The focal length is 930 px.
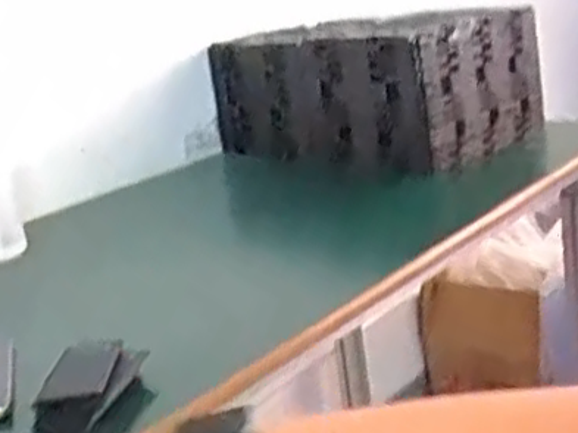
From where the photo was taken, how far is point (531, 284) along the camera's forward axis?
184.7 cm

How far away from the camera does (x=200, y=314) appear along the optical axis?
56.50 inches

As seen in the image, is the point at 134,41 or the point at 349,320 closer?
the point at 349,320

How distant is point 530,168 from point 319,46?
35.8 cm

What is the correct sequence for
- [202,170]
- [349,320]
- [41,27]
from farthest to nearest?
[202,170] → [41,27] → [349,320]

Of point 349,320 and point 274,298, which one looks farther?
point 274,298

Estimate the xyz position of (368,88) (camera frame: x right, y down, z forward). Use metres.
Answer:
(0.102, -0.164, 1.192)

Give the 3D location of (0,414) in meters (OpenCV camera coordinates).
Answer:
(-0.212, 0.146, 0.702)

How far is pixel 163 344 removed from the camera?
142.1 centimetres

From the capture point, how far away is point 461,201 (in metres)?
1.298

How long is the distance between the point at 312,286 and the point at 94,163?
37.4 cm

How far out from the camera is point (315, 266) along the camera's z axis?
1.424 m

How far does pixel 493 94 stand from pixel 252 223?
1.358ft

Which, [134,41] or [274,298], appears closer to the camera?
[134,41]

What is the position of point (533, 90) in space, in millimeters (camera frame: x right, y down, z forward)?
(344, -178, 1297)

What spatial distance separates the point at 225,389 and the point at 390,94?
21.17 inches

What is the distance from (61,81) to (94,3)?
0.423 feet

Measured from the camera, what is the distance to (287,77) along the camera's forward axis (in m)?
1.305

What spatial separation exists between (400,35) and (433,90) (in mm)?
82

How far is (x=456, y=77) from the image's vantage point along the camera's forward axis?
1.163 meters

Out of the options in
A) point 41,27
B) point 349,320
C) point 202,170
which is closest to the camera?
point 349,320

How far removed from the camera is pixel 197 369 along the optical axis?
144.7cm

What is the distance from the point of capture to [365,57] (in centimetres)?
116.9
